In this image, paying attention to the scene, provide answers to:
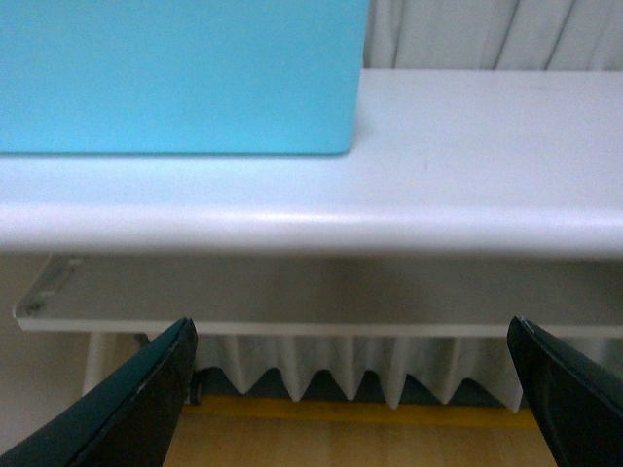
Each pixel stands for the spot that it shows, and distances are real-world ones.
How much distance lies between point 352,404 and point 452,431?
220 mm

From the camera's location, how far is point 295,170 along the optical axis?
25.2 centimetres

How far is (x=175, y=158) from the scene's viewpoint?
269 mm

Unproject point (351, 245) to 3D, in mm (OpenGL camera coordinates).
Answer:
(22, -3, -208)

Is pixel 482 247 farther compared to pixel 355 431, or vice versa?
pixel 355 431

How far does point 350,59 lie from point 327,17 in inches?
1.11

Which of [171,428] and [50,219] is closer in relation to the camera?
[171,428]

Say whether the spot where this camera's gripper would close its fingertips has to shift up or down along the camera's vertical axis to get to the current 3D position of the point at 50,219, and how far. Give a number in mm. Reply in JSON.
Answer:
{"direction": "up", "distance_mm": 32}

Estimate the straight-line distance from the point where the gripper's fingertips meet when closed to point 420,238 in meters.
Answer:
0.119

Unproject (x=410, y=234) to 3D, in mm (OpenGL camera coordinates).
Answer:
(53, 2, -207)

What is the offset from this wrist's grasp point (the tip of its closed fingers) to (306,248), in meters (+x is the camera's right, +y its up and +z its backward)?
(-0.012, 0.016, -0.107)

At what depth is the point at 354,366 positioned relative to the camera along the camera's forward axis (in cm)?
83.4

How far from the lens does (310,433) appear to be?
33.16 inches

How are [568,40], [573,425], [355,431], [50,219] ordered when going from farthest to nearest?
1. [355,431]
2. [568,40]
3. [50,219]
4. [573,425]

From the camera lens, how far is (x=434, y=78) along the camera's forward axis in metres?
0.539

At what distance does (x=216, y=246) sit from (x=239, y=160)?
0.268 ft

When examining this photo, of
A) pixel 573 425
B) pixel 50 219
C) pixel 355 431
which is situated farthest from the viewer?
pixel 355 431

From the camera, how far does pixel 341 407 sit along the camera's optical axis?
872 millimetres

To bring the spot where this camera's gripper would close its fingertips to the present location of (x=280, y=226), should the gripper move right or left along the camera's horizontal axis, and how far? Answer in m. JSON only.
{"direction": "left", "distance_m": 0.025}

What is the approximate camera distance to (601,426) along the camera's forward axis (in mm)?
71

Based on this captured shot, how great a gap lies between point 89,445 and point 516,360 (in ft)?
0.306

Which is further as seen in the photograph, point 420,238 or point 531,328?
point 420,238

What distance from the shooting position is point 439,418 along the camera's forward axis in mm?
852

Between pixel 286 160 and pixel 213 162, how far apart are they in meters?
0.049

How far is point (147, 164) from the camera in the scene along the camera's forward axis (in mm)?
261

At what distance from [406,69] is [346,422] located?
71.6cm

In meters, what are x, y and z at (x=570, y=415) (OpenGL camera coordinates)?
(0.053, -0.036, -0.078)
